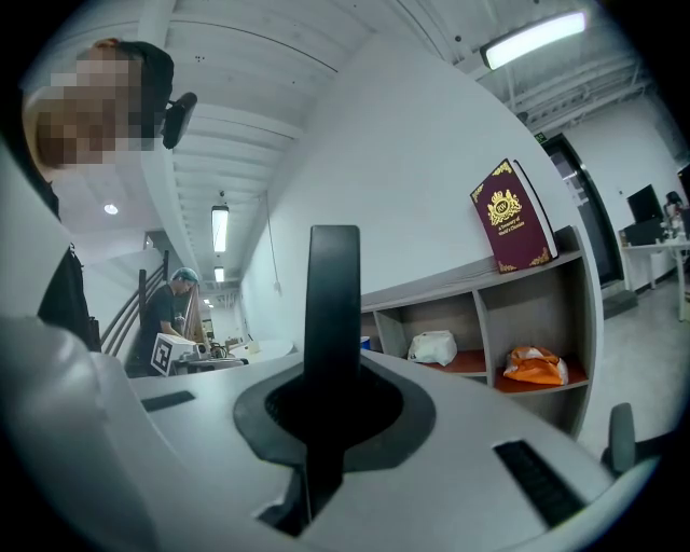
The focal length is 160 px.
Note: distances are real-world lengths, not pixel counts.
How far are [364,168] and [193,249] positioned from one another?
143.38 inches

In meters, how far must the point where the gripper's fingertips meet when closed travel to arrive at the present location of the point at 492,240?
0.459

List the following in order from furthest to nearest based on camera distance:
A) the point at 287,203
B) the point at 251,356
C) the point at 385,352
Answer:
the point at 287,203, the point at 251,356, the point at 385,352

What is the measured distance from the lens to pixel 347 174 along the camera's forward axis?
77.8cm

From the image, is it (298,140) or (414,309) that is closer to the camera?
(414,309)

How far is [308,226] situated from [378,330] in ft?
2.800

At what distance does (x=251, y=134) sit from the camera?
3.739 ft

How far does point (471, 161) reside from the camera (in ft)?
1.201

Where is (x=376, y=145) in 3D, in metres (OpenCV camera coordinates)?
(0.154, -0.576, 0.624)

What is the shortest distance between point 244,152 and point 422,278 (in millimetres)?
1957

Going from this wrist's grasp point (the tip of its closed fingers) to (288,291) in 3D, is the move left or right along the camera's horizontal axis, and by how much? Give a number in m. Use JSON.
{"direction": "left", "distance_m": 0.504}

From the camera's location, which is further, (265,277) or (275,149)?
(265,277)

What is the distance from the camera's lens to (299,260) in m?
1.252

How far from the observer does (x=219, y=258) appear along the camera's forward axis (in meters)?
3.274

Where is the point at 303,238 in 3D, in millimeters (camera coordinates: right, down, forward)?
(-293, -239, 1168)

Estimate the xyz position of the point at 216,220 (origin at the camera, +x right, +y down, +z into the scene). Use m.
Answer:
(-1.538, -0.614, 1.627)

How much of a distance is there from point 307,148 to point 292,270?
3.312 feet

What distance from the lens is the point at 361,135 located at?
68.1 centimetres

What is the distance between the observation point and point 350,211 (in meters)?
0.782

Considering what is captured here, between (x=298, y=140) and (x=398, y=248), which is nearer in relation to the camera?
(x=398, y=248)

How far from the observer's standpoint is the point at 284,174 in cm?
144.3

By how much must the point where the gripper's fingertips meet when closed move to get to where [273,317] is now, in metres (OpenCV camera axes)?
(-0.890, 0.546, 1.844)

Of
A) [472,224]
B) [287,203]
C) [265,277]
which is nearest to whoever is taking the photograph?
[472,224]

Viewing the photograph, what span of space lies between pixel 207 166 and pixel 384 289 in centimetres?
210.7

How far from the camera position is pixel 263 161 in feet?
4.895

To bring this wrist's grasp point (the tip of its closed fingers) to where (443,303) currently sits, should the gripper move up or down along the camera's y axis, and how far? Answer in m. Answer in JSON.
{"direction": "down", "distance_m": 0.055}

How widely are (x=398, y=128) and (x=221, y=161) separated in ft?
5.842
